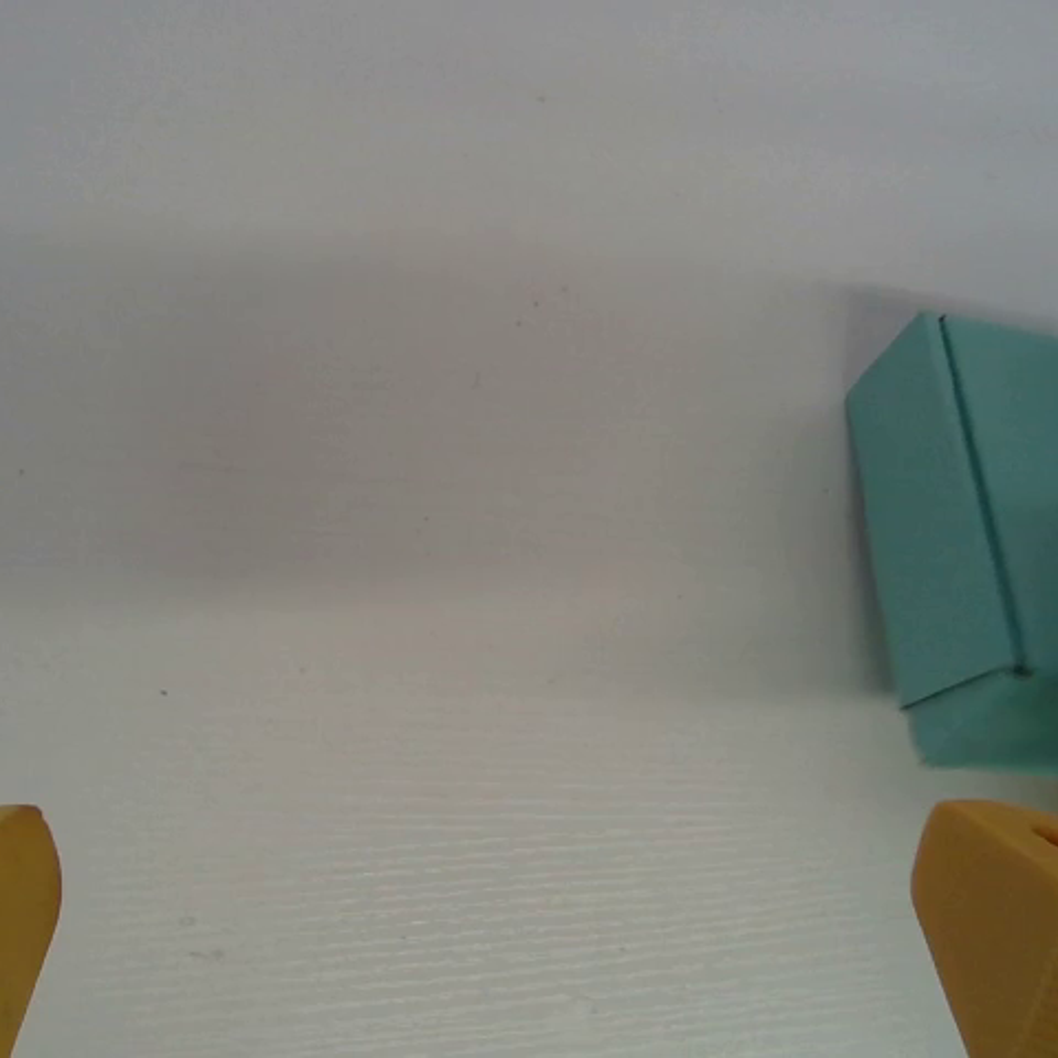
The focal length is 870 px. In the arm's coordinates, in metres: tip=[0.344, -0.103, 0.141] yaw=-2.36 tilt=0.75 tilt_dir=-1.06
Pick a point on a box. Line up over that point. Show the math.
Box: pixel (1028, 552)
Spot straight below the gripper: (365, 796)
Gap right in the image ≈ 0.139 m
Gap up in the image ≈ 0.052 m
Image right, in the arm's axes = (cos(yaw), sin(yaw)) = (cos(-2.36), sin(-2.36)) = (-0.710, -0.704)
Image up, in the arm's axes = (-sin(yaw), cos(yaw)) = (0.704, -0.710)
Move = gap right · image right + gap up · image up = 0.139 · (-0.710, -0.704) + 0.052 · (0.704, -0.710) = (-0.062, -0.135) m
Goal = tip + move = (0.344, -0.103) + (-0.062, -0.135) = (0.282, -0.238) m
Length of the move = √((-0.062)² + (-0.135)²) = 0.149 m
Already lined up (within 0.02 m)? 0.149 ≥ 0.02, so no
